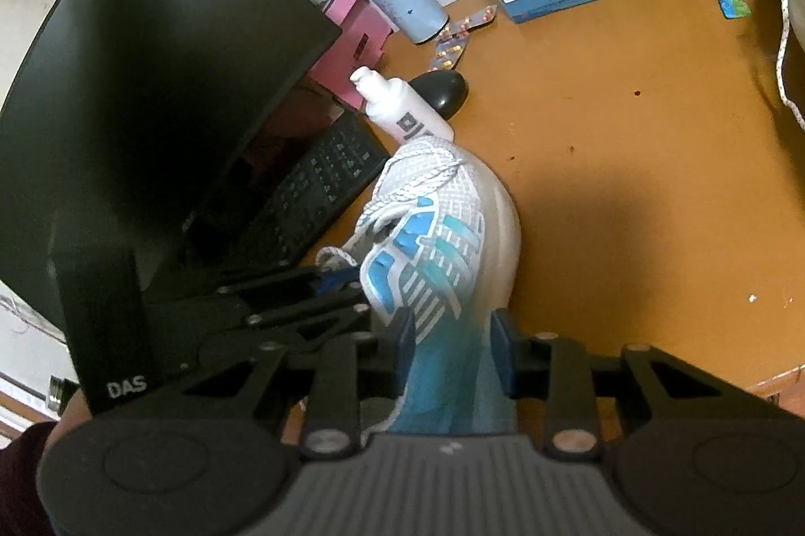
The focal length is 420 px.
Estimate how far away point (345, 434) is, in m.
0.056
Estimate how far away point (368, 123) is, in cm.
50.7
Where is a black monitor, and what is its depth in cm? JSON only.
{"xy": [168, 48], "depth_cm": 34.9}
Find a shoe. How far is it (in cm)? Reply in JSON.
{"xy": [435, 245], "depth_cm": 22.3}
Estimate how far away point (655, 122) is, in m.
0.265
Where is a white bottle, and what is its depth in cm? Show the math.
Position in the image: (397, 109)
Opposite edges: (381, 128), (416, 92)
Size in the image = √((416 - 381)² + (128 - 92)²) = 50 px
True size ≈ 4.3 cm
Depth = focal length · true size / size in the image = 420 · 4.3 / 50 = 36.1 cm
